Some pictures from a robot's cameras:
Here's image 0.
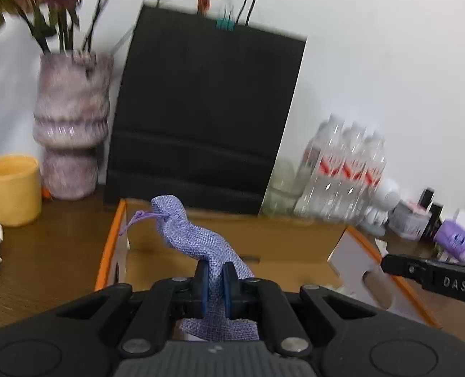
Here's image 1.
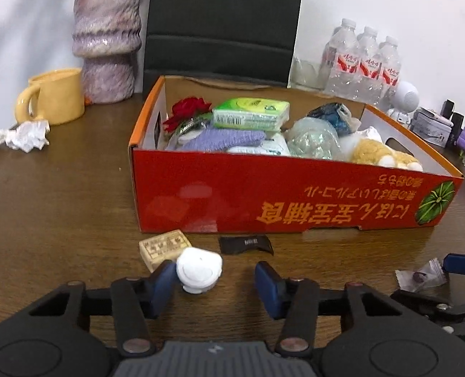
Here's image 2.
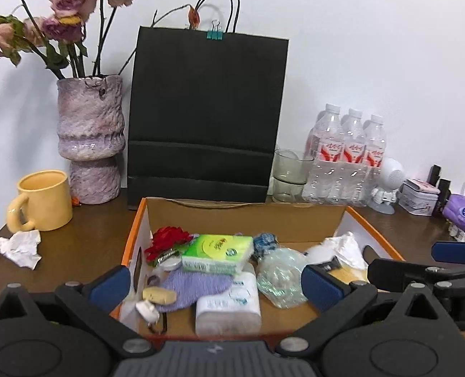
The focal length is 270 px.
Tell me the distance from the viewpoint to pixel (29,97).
Around 18.2 inches

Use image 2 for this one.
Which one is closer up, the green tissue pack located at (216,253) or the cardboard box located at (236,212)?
The green tissue pack

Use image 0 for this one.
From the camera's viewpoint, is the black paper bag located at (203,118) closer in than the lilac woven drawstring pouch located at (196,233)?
No

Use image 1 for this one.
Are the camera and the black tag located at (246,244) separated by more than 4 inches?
Yes

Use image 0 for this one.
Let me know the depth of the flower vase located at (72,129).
Around 13.4 inches

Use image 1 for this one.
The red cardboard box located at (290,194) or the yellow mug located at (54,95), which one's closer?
The red cardboard box

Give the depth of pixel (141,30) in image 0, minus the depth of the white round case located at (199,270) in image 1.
6.8 inches

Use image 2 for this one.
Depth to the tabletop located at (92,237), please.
Around 14.7 inches

